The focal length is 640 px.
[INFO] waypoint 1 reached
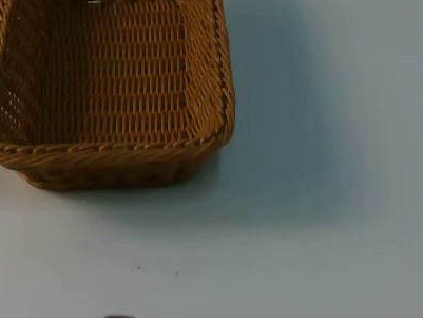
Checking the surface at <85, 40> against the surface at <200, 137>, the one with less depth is the surface at <200, 137>.
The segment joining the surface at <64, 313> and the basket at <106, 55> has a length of 27.6 cm.
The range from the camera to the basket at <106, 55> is 61.6 cm.
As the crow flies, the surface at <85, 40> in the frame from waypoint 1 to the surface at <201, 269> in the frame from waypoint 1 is 28.6 cm.
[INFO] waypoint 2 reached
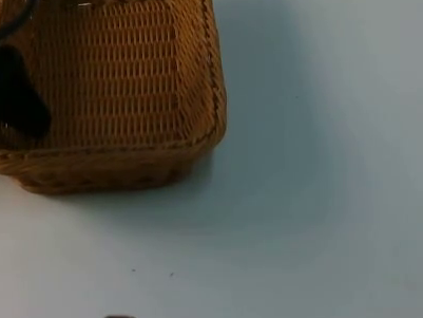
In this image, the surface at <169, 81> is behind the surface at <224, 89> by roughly 9.8 cm.
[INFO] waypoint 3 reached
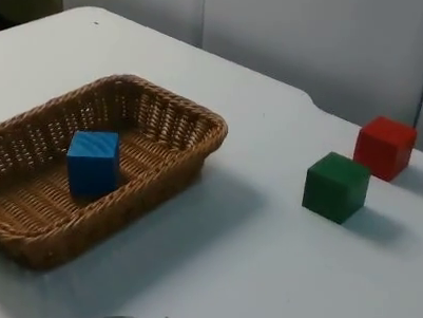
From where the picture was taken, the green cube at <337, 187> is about 67.7 cm away.
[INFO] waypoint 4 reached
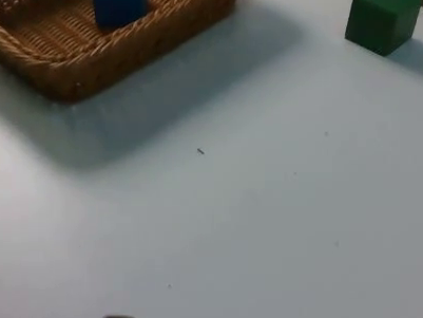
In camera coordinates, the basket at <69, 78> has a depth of 55.2 cm.
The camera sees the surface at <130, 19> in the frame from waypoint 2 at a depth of 65.3 cm.
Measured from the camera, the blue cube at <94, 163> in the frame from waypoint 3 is 66.6 cm away.
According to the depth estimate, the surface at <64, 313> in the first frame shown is 43.0 cm from the camera.
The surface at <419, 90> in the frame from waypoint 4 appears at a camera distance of 62.9 cm.
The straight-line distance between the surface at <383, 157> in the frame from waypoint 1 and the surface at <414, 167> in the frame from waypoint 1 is 2.5 cm.
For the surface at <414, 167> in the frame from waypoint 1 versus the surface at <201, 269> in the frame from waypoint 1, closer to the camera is the surface at <201, 269> in the frame from waypoint 1.
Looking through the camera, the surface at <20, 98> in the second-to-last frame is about 89.1 cm away.
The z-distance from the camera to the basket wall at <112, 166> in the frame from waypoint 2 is 45.2 cm.
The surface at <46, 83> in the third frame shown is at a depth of 93.4 cm.
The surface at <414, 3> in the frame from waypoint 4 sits 64.5 cm from the camera.
